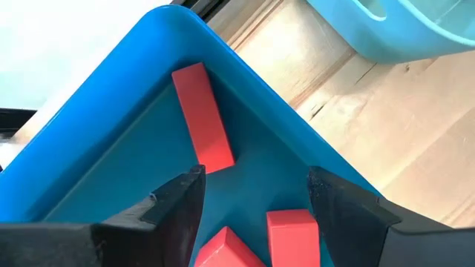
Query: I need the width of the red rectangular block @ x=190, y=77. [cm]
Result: Around 2.3 centimeters across.
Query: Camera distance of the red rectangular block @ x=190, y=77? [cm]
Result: Somewhere near 16.6 centimeters.
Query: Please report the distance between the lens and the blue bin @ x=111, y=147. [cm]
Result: Close to 18.5 centimeters.
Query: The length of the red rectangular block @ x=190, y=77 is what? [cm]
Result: 7.4 centimeters end to end.
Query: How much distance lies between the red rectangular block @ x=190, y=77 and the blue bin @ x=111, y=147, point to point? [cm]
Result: About 8.4 centimeters.
